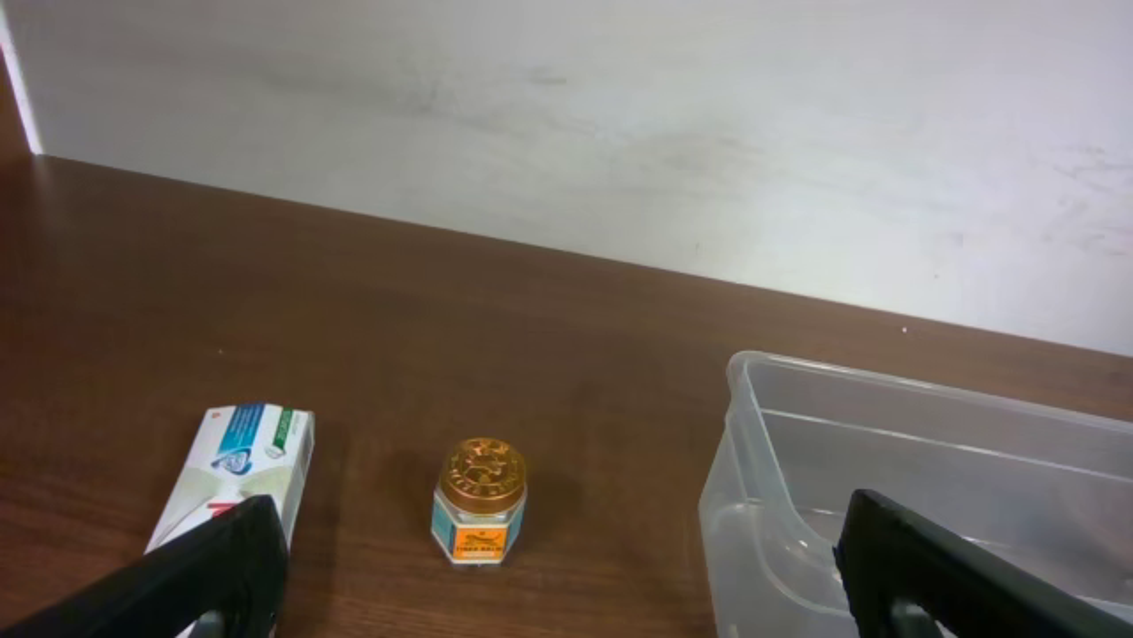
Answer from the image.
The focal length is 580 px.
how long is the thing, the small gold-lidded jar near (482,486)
Approximately 5.9 centimeters.
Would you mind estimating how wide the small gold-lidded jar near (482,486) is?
Approximately 4.1 centimeters.
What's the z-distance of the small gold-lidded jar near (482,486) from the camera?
Approximately 25.5 centimeters.
